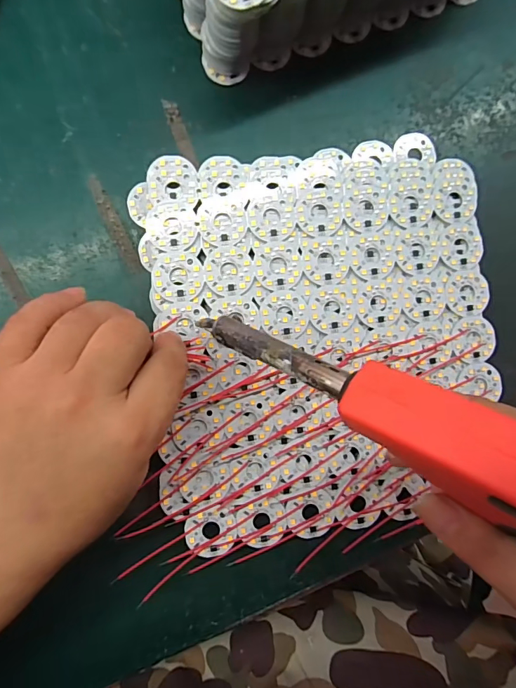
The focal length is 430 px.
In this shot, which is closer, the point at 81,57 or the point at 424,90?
the point at 81,57

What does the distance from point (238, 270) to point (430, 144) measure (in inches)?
6.68

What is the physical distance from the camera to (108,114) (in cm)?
27.4

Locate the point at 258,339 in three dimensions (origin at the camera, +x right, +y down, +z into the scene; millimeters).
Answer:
(0, -2, 205)

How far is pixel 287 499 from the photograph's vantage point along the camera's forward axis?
0.260 m

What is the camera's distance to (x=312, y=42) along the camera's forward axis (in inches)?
11.43

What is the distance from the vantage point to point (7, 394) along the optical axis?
0.574 feet

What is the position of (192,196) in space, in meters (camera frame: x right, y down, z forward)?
(-0.041, -0.090, 0.262)

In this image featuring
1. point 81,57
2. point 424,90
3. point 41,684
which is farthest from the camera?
point 424,90

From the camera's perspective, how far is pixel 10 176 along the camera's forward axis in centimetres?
26.5

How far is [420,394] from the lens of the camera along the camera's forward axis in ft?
0.508

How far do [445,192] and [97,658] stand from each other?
37.0 centimetres

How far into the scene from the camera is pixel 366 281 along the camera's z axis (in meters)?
0.273

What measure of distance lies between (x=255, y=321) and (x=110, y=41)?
0.206 meters

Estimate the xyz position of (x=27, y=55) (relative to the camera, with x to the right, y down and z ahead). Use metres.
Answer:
(-0.147, -0.183, 0.271)

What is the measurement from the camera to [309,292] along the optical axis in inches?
10.55

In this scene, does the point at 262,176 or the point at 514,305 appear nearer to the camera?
the point at 262,176

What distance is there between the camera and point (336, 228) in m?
0.272

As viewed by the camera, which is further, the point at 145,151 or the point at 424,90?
the point at 424,90

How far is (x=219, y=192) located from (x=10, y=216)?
13.1cm

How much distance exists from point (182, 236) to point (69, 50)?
0.477ft

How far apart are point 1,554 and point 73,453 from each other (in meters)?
0.056

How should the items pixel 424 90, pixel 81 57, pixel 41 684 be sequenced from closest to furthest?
pixel 41 684
pixel 81 57
pixel 424 90
